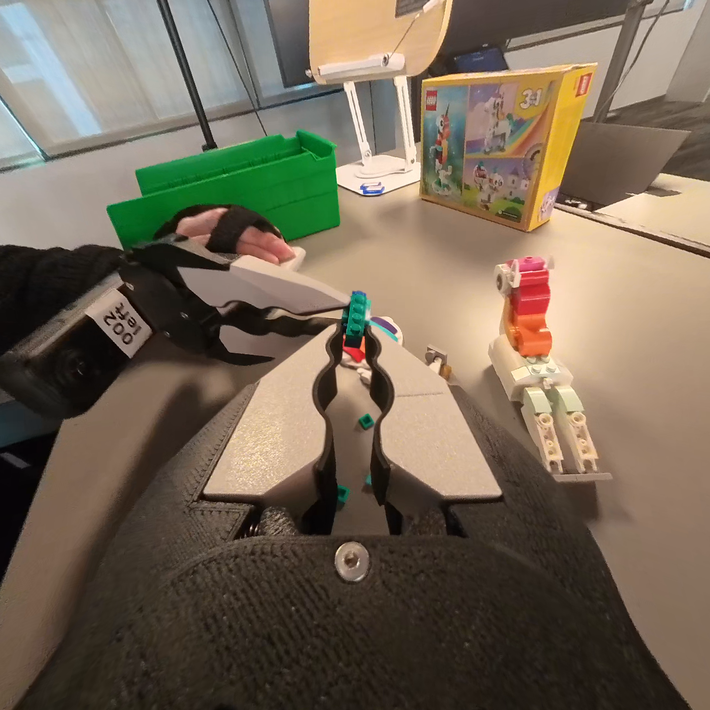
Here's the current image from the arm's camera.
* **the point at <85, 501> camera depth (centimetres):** 19.8
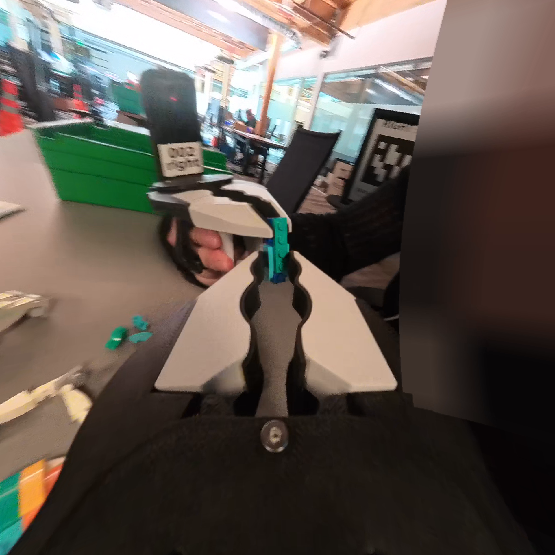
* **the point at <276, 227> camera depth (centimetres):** 13.3
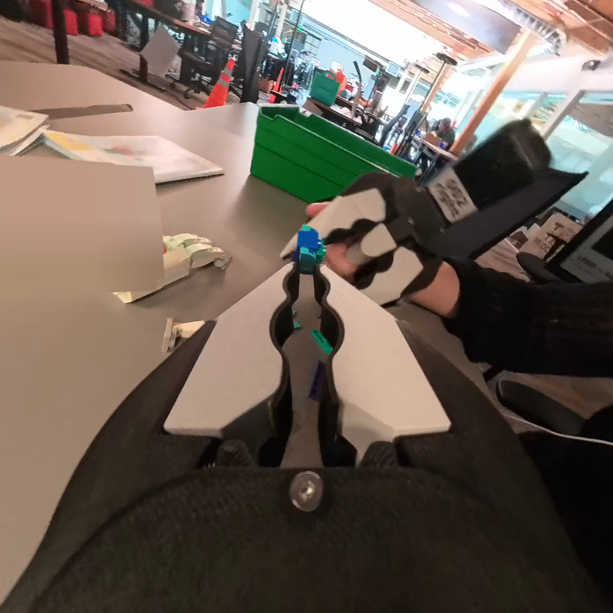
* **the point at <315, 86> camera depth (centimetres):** 336.7
